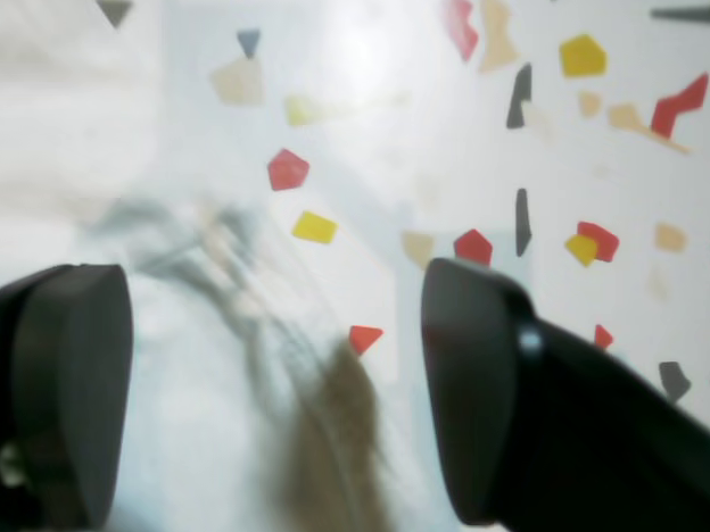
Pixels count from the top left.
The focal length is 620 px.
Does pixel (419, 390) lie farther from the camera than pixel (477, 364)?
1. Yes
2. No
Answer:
1
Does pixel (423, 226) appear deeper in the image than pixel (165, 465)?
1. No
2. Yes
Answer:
2
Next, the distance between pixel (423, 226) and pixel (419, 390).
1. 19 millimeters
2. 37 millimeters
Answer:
2
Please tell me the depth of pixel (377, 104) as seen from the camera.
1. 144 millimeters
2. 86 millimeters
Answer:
1
